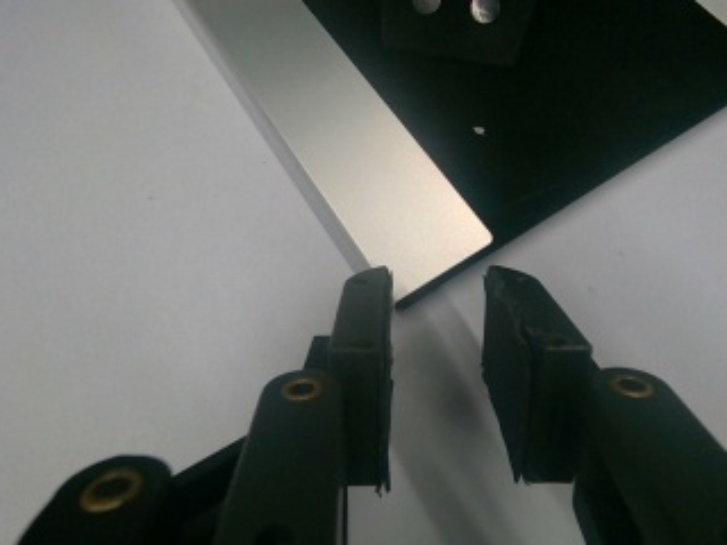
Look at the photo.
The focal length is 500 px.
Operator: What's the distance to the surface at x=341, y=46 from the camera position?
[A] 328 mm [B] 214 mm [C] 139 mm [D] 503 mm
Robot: C
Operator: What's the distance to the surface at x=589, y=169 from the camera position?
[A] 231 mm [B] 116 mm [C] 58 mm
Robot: B
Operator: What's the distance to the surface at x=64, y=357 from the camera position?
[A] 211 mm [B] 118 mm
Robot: B
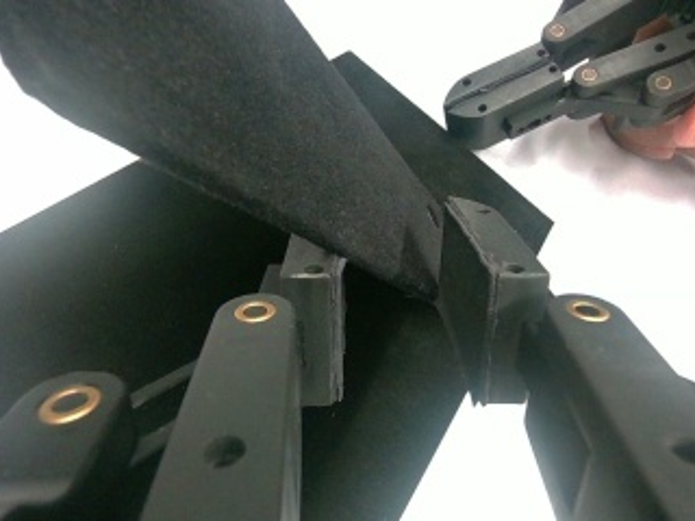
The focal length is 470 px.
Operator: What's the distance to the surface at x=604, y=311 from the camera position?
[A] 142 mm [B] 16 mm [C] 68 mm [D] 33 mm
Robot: C
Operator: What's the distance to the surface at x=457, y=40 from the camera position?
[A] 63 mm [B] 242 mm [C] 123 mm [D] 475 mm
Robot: B
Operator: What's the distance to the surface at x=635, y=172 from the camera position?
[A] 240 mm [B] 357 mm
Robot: A
